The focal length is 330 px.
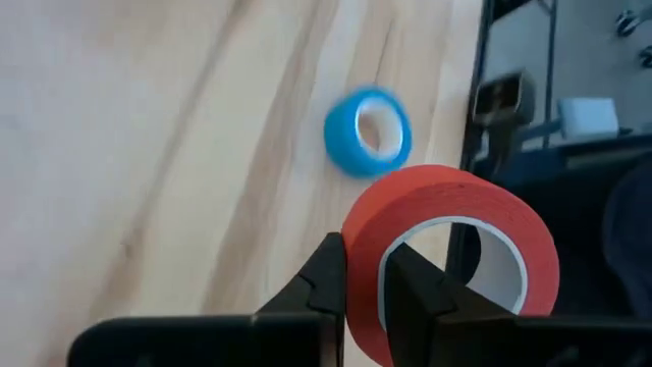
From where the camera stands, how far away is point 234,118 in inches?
7.93

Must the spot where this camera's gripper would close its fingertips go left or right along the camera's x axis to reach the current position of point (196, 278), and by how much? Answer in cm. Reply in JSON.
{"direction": "left", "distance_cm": 8.2}

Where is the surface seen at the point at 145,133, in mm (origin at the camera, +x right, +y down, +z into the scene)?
(-98, -29, 175)

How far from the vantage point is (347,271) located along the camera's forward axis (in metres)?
0.088

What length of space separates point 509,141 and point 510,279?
0.215 m

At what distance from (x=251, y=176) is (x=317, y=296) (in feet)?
0.479

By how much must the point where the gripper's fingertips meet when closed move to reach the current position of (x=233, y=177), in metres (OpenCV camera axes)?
(-0.067, -0.025, 0.087)

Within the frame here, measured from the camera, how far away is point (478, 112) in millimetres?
309

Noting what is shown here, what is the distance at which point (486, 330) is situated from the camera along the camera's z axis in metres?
0.044

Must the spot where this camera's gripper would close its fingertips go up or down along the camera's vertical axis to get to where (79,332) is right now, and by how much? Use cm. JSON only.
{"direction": "down", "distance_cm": 4.8}

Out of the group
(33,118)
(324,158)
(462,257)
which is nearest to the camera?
(33,118)

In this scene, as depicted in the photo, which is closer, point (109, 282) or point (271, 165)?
point (109, 282)

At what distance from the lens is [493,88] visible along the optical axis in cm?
30.5

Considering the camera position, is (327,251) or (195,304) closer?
(327,251)

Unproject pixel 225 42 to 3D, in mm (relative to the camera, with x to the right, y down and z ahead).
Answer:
(-64, -90, 205)

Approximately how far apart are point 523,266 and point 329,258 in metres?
0.058

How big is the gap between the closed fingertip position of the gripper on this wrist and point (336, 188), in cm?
12.4

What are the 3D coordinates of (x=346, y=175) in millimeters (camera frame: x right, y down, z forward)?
(13, -8, 238)

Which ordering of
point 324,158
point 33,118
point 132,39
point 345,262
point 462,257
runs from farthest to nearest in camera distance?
point 462,257 → point 324,158 → point 132,39 → point 33,118 → point 345,262

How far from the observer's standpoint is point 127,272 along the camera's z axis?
163mm

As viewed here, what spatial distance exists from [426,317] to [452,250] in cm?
23.7

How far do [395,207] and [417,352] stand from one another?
0.035m

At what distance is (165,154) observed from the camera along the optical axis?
179mm

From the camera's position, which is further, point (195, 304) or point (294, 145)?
point (294, 145)

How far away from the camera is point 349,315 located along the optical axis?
0.089 metres

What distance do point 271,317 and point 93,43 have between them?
0.648 feet

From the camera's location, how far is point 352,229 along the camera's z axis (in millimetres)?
94
